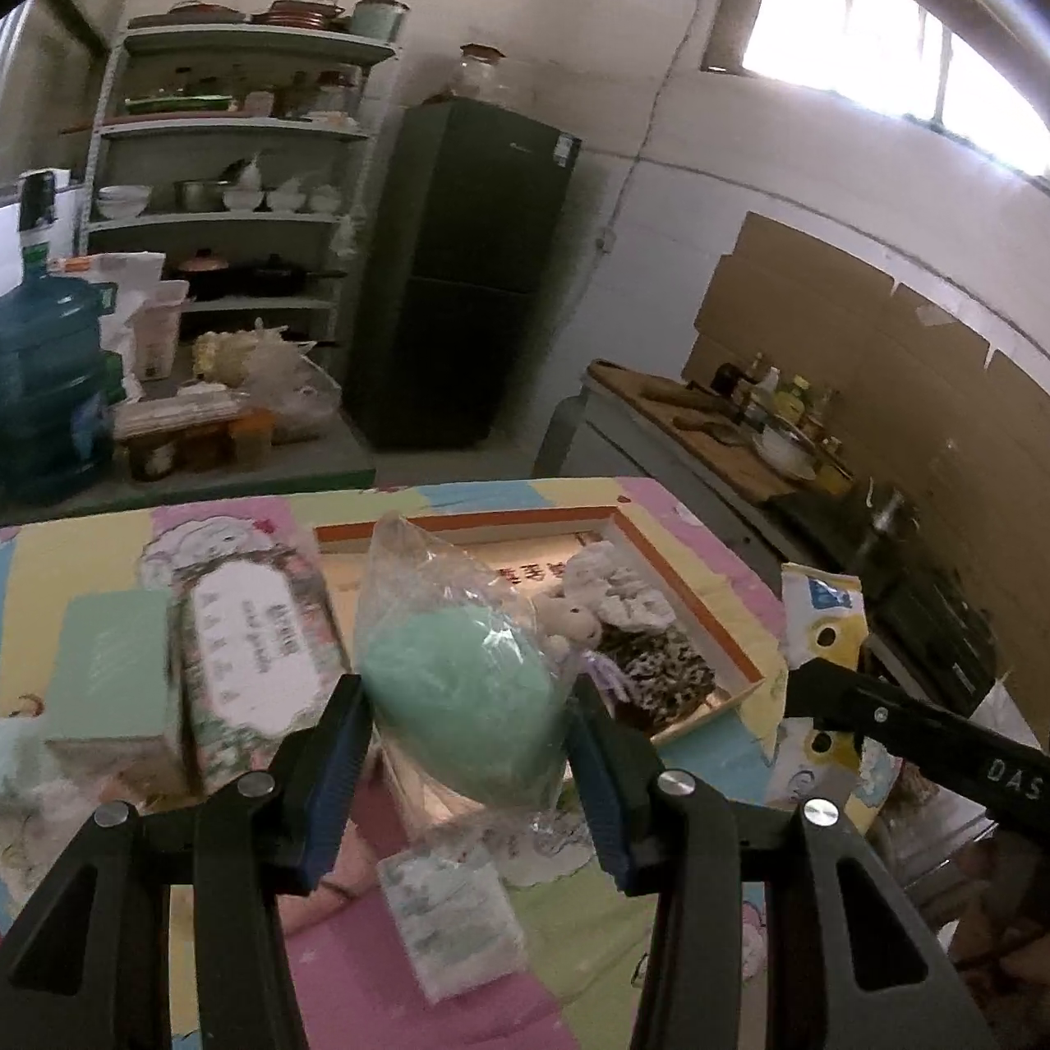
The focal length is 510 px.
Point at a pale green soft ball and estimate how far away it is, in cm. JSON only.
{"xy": [462, 688], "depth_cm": 9.8}
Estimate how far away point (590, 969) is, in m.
0.192
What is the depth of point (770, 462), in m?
1.031
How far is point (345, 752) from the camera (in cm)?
9.3
